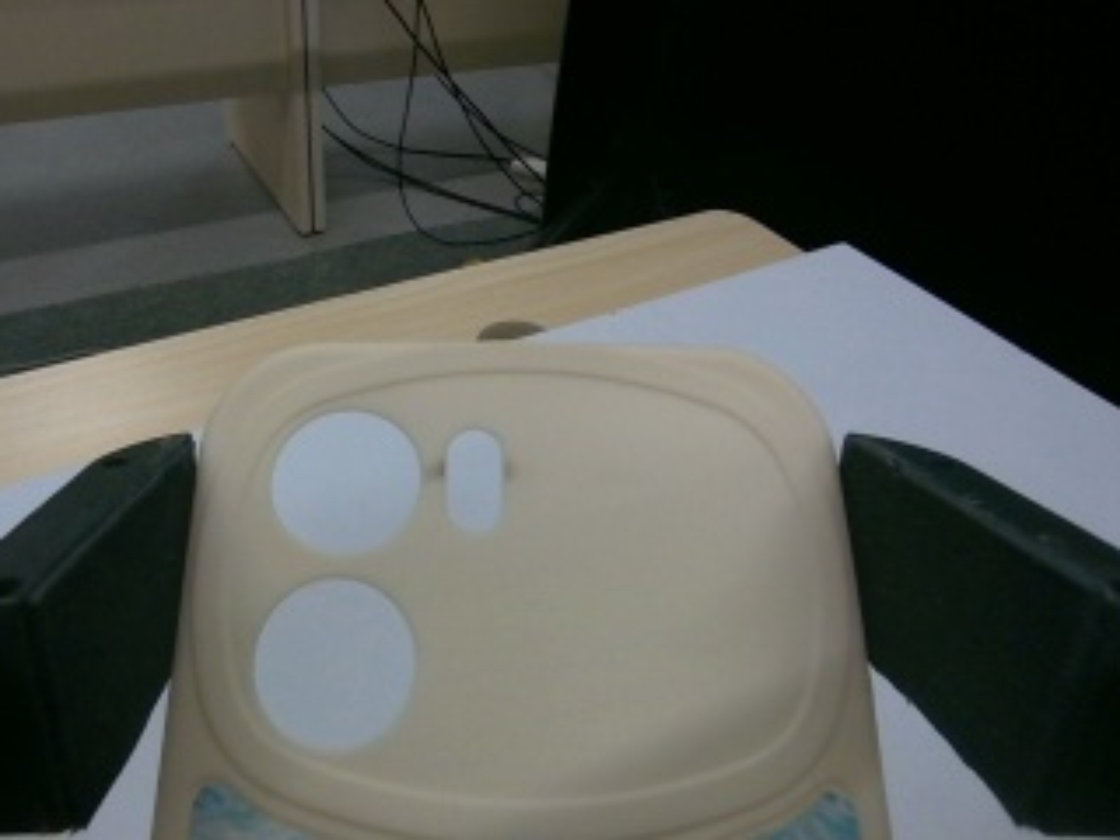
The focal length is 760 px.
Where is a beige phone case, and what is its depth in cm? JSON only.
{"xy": [519, 638], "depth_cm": 8.6}
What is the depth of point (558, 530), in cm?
8.8
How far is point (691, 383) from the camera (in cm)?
9.2
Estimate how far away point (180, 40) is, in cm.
136.8
